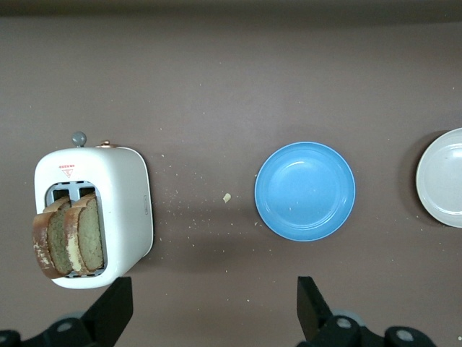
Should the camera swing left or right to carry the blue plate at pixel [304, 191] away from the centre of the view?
left
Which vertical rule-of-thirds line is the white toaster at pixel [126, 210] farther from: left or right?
right
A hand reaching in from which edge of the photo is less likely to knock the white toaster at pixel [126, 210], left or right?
right
